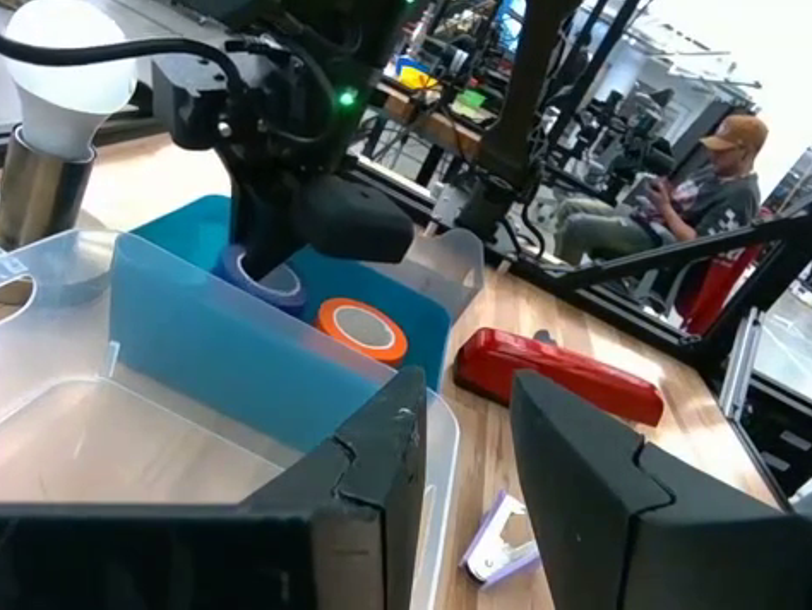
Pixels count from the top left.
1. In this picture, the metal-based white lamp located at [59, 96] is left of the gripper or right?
Left, as far as I can tell.
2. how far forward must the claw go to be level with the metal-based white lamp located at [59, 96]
Close to 19.7 centimeters.
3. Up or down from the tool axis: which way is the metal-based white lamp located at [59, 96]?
Move the gripper up.
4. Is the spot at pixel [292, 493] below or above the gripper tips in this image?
In the image, the spot at pixel [292, 493] is below the gripper tips.
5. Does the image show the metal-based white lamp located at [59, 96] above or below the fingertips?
The metal-based white lamp located at [59, 96] appears above the fingertips in the image.
